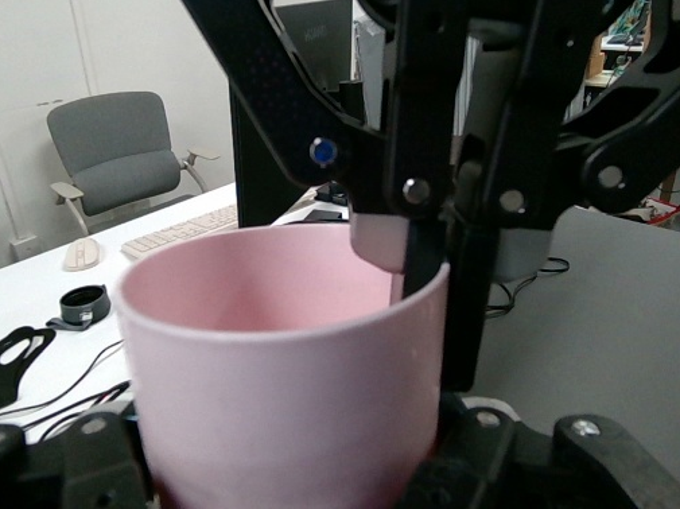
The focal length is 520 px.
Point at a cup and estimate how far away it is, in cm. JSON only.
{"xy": [283, 403], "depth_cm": 8.0}
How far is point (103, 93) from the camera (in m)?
2.014
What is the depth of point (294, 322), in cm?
13.9
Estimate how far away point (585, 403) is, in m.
0.633
